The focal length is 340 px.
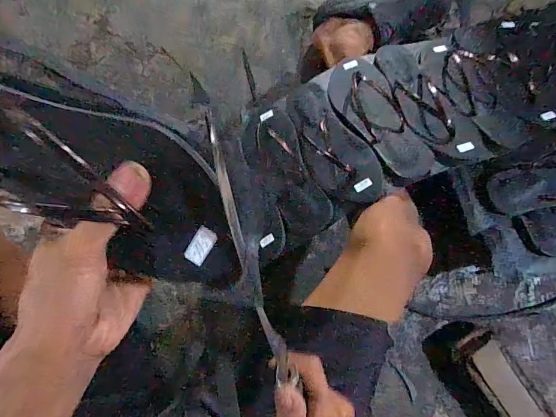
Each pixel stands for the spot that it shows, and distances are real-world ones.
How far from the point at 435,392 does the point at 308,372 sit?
1.459ft

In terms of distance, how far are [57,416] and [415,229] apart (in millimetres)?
424

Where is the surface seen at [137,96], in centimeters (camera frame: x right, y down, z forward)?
(-26.8, -21.4, 65.3)

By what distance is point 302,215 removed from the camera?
20.75 inches

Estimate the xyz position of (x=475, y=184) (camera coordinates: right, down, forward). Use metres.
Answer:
(0.332, -0.040, 0.575)

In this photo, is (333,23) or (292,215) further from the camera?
(333,23)

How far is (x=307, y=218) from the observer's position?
52.3cm

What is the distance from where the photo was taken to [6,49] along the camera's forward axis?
2.080ft

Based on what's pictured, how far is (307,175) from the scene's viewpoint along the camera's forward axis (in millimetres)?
541

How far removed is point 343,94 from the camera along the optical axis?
56.6 cm

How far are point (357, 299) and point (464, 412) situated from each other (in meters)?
0.355

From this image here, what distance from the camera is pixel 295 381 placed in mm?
293

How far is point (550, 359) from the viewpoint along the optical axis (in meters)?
0.633

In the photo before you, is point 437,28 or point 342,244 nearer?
point 342,244

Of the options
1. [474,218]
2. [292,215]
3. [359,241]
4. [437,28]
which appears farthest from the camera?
[437,28]

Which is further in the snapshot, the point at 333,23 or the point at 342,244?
the point at 333,23

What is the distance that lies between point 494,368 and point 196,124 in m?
0.693

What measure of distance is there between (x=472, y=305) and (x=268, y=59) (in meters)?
0.615

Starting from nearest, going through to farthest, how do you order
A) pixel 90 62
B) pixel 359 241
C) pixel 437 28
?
pixel 359 241, pixel 90 62, pixel 437 28

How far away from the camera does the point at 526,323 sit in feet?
2.120

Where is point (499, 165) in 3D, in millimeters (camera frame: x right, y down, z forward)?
(351, -68, 542)

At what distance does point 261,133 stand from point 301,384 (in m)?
0.395

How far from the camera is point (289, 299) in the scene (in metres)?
0.492
